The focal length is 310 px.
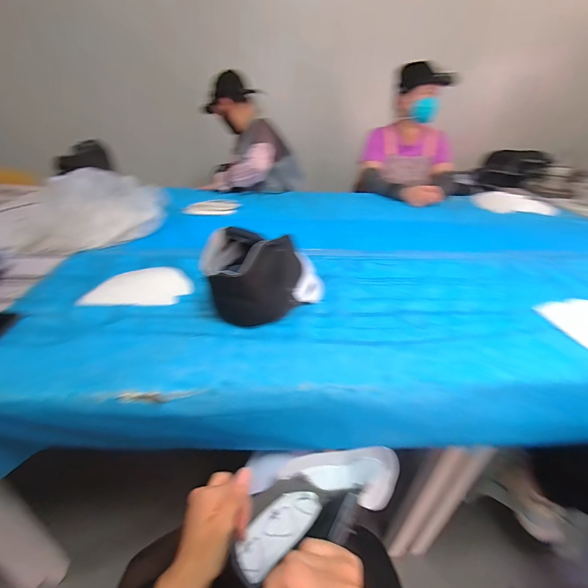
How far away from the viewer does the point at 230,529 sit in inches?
13.61

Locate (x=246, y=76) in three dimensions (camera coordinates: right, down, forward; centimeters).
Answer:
(-22.2, -102.4, 140.1)

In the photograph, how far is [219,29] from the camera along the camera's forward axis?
121.8cm

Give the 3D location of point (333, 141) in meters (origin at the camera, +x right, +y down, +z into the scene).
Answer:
(0.226, -0.885, 1.755)

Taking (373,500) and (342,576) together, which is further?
(373,500)

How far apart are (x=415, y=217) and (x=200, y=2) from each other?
1.154 metres

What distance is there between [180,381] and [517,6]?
2701 mm

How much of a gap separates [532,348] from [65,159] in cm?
174.6

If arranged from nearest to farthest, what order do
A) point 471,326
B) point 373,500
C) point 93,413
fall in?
1. point 373,500
2. point 93,413
3. point 471,326

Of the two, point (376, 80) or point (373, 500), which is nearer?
point (373, 500)

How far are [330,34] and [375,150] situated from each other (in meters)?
0.576

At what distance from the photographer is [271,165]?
1.330m

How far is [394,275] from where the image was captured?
0.814 metres

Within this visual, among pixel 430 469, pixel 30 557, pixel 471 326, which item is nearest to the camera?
pixel 471 326

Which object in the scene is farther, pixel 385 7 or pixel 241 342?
pixel 385 7

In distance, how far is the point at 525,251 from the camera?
0.985 meters

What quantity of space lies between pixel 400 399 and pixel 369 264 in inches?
17.05

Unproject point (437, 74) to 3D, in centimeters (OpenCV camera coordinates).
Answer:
(68.0, -104.2, 144.4)

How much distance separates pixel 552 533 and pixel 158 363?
3.824 feet

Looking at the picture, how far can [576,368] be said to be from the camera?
55.4 cm

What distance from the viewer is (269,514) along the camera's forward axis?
417 millimetres

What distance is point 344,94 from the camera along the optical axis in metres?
1.603

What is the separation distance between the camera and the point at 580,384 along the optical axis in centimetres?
53.9
